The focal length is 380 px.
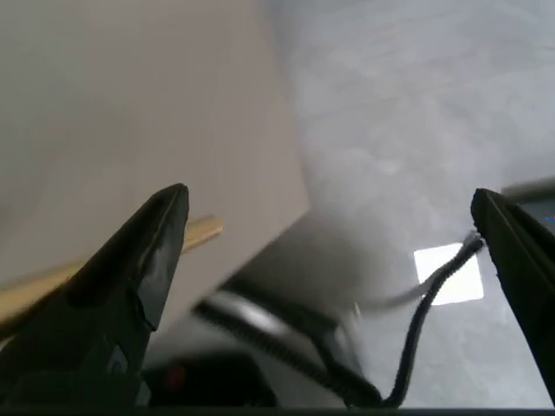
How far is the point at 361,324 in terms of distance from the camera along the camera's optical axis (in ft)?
2.454

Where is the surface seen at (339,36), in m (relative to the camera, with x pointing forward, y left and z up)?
(0.680, -0.113, 0.312)

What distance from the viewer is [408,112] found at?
0.669 meters

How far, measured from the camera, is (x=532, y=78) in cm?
61.4

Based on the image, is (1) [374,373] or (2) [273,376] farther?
(1) [374,373]

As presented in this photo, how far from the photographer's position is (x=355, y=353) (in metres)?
0.756

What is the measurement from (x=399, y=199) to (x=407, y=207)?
21 millimetres

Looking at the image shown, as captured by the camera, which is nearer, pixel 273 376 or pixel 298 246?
pixel 273 376

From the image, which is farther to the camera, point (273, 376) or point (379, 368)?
point (379, 368)

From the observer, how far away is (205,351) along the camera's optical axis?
1.839 feet

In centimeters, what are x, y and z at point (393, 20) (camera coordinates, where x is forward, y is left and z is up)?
(65.6, -20.6, 33.4)

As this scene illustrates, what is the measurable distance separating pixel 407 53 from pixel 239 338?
553 mm

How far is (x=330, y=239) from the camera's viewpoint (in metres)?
0.737

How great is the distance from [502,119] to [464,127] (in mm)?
64

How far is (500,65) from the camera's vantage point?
62.4 centimetres

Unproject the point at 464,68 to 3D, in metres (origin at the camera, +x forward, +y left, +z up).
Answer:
(0.639, -0.327, 0.244)

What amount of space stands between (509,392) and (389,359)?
23.3cm

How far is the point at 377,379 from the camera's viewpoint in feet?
2.489

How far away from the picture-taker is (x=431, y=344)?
0.718m

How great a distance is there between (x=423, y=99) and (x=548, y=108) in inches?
8.20

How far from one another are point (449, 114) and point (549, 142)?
176mm
